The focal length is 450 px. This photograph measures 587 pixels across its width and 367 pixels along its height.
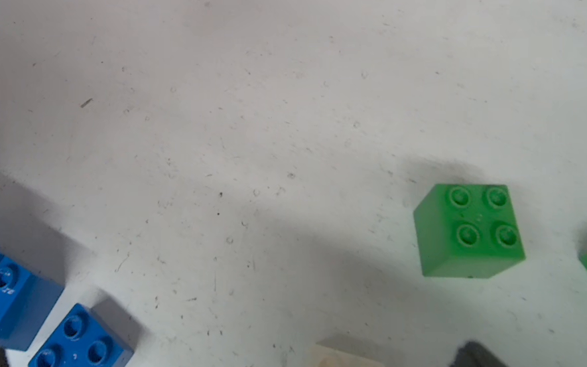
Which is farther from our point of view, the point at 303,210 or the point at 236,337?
the point at 303,210

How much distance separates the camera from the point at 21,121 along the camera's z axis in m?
0.261

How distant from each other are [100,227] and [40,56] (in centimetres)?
12.8

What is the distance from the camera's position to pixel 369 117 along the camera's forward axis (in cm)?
27.6

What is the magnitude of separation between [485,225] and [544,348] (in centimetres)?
6.5

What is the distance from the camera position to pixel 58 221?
241 mm

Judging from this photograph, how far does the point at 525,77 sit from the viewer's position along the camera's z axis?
0.292 metres

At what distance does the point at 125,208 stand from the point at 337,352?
13.0 cm

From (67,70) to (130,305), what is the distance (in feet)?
0.496

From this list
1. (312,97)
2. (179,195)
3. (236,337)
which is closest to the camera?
(236,337)

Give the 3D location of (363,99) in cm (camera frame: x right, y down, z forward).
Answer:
(4.1, -5.0, 28.0)

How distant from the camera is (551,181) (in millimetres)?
268

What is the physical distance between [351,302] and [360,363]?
0.033 metres

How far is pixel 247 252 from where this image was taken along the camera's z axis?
243 millimetres

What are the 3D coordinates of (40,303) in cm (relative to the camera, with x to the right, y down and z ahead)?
(-12.3, 5.4, 21.2)

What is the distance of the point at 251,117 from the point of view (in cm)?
27.1

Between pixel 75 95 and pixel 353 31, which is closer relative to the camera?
pixel 75 95

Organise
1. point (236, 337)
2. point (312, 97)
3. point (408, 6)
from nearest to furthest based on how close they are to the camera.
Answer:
1. point (236, 337)
2. point (312, 97)
3. point (408, 6)

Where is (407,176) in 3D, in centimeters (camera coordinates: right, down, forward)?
(6.1, -0.6, 26.4)

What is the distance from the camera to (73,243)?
0.238 meters

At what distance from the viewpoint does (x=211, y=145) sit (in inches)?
10.38

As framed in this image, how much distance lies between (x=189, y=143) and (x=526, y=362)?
194mm
